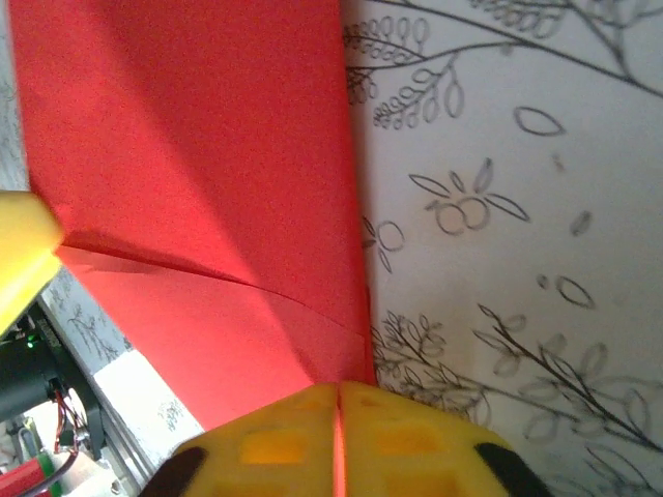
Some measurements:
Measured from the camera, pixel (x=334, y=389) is 0.08 m away.
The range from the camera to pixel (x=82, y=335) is 0.28 m.
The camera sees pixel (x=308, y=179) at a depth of 0.08 m.
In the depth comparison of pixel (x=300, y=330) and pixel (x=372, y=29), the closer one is pixel (x=372, y=29).
